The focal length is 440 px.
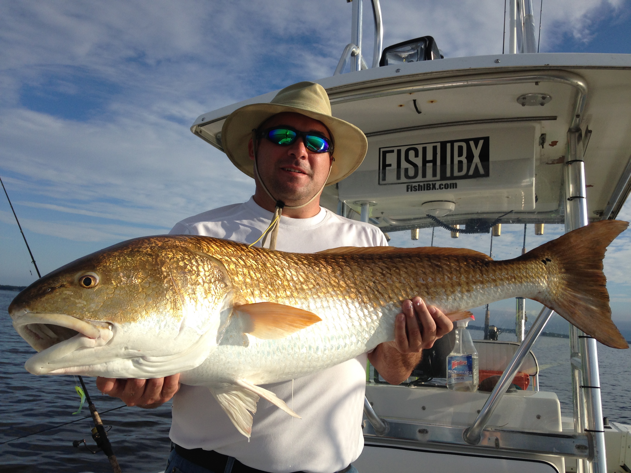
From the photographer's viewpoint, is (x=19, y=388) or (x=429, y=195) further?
(x=19, y=388)

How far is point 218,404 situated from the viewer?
6.64 feet

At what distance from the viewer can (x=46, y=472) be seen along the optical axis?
8.98 metres

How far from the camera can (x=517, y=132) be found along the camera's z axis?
3.94 m

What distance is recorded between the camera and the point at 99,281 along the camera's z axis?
59.2 inches

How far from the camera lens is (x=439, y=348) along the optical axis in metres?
4.20

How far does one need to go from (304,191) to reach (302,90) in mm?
678

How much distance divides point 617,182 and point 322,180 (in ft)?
12.9

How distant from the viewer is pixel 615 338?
79.0 inches

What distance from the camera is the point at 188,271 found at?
165 cm

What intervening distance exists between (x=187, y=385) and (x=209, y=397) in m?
0.14

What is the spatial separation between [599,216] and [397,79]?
4.19m

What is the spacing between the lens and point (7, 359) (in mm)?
19438

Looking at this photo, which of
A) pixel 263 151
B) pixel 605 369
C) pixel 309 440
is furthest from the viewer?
pixel 605 369

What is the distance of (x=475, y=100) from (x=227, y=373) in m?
2.99

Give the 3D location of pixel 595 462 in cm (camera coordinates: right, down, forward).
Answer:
(199, 160, 311)

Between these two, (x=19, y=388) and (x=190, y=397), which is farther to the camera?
(x=19, y=388)

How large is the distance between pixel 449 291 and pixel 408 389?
2215 mm

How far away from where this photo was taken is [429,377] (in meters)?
4.15

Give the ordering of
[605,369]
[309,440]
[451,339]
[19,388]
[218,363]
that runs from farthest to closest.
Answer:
[605,369], [19,388], [451,339], [309,440], [218,363]

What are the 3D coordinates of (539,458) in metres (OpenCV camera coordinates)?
(1.72, 1.71, 3.37)

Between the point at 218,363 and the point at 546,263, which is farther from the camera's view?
the point at 546,263

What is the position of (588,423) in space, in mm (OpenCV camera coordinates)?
(1943, 1331, 3113)
